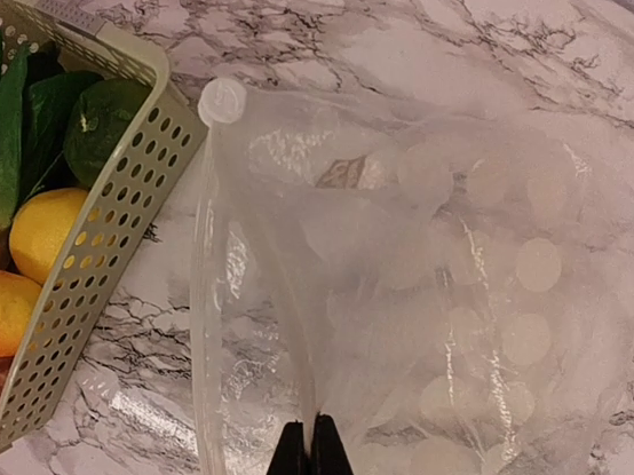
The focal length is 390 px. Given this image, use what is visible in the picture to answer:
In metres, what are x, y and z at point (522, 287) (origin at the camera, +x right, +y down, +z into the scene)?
(0.131, 0.032, 0.227)

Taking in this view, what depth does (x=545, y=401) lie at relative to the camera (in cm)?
22.0

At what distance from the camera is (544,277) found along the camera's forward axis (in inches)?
8.92

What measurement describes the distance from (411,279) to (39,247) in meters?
0.23

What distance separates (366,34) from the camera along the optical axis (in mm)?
248

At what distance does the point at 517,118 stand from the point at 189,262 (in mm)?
239

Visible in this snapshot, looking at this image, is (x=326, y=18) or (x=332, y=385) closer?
(x=332, y=385)

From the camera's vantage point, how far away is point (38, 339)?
0.18 metres

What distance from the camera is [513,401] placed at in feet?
0.73

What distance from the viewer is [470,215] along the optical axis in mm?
232

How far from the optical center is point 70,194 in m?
0.20

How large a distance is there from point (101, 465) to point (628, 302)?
1.349ft

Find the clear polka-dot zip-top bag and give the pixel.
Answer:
[432, 298]

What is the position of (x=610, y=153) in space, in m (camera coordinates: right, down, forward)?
(0.214, -0.060, 0.228)

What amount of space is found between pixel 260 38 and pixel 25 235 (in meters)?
0.21

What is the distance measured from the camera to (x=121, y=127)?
0.647ft

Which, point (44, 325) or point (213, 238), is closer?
point (44, 325)

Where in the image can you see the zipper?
[203,343]

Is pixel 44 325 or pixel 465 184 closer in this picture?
pixel 44 325
